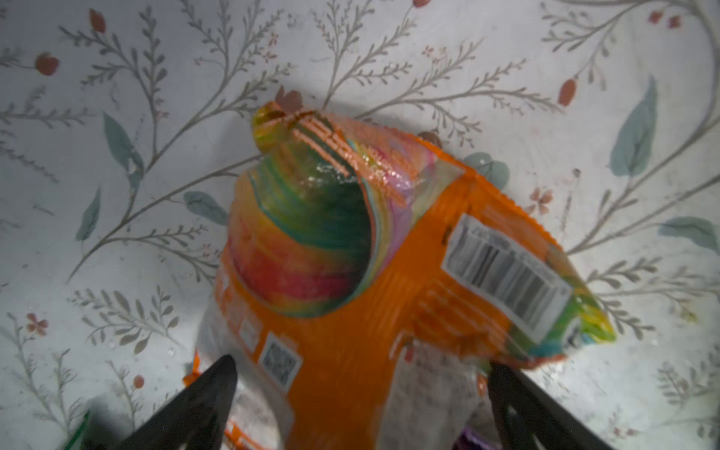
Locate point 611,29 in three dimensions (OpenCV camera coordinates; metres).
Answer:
(0.087, -0.063, 0.087)

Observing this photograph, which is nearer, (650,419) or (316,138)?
(316,138)

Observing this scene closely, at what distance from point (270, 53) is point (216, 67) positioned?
0.85 inches

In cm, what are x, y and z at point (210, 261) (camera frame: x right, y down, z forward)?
(-6.8, 1.6, 11.4)

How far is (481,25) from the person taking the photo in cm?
8.9

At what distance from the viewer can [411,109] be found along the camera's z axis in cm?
9.6

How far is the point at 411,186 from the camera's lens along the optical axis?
0.258 feet

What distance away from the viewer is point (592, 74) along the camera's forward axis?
0.296 ft

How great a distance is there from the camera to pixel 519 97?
0.09 metres

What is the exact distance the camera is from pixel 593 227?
0.10 metres

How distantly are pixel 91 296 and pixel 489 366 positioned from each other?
0.580 ft

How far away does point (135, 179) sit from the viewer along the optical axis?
10.8 cm

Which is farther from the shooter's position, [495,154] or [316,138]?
[495,154]

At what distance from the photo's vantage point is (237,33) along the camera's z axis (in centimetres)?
9.3

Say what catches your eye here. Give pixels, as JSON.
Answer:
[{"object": "orange snack", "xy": [351, 273]}]

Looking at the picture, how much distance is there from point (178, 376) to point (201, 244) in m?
0.07
